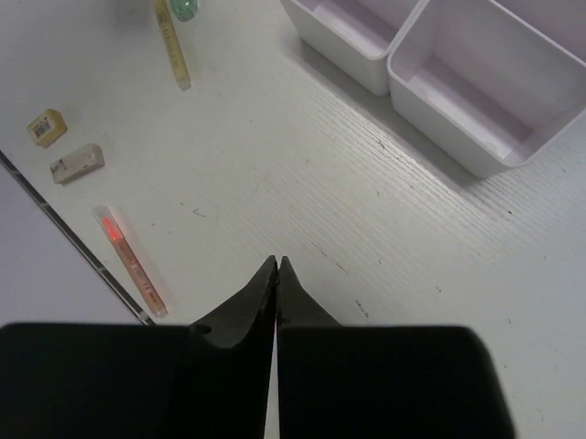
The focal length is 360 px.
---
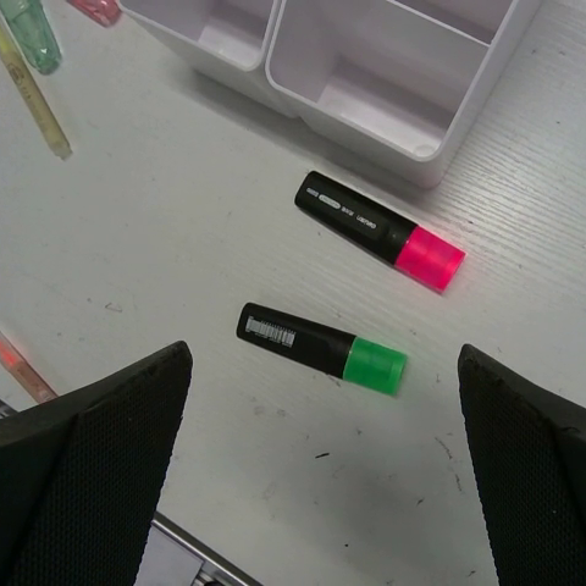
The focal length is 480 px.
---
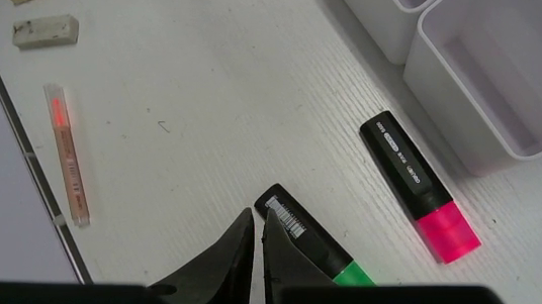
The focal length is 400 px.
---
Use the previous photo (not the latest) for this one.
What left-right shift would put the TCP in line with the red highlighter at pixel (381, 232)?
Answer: 2.7 cm to the right
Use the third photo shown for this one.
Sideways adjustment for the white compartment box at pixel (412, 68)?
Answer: 9.2 cm to the right
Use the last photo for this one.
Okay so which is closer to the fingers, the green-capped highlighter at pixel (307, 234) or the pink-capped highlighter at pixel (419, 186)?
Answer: The green-capped highlighter
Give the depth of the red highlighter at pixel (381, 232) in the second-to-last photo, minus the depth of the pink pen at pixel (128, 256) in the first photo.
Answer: -5.5 cm
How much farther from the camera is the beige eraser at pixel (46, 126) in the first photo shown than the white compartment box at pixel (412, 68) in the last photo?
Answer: 9.6 cm
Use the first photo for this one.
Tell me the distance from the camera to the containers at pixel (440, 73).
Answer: ~25.5 cm
